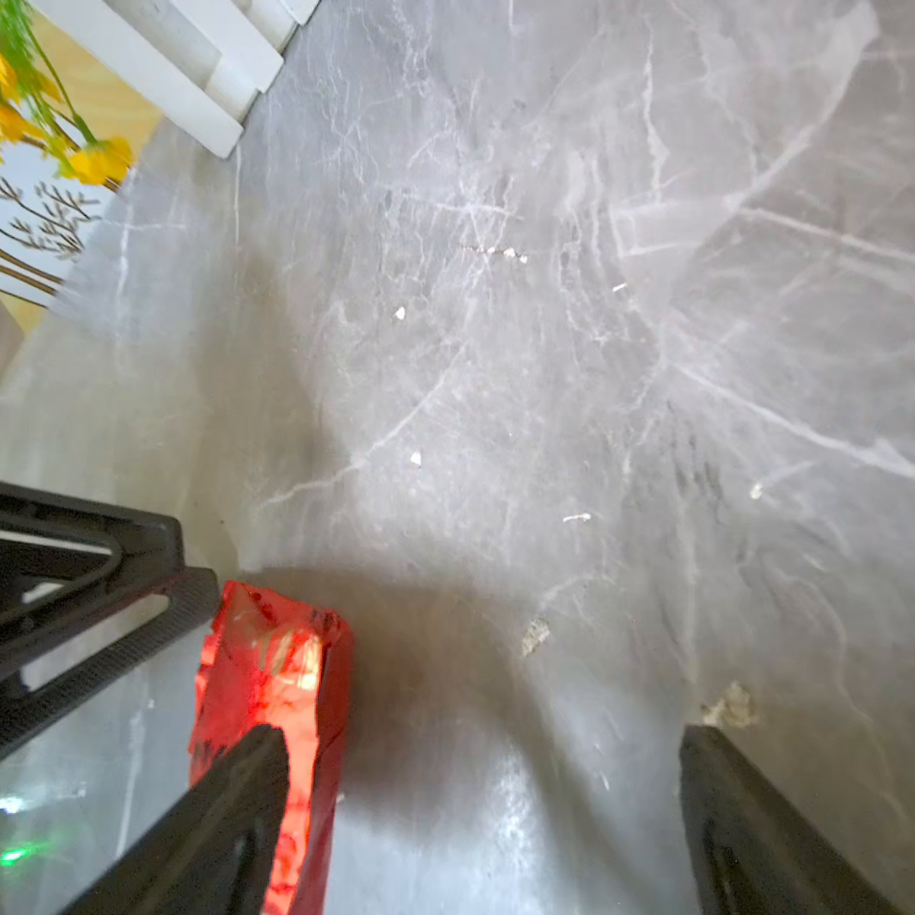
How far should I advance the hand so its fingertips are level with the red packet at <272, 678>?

1 in along the approach axis.

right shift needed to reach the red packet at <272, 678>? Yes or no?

No

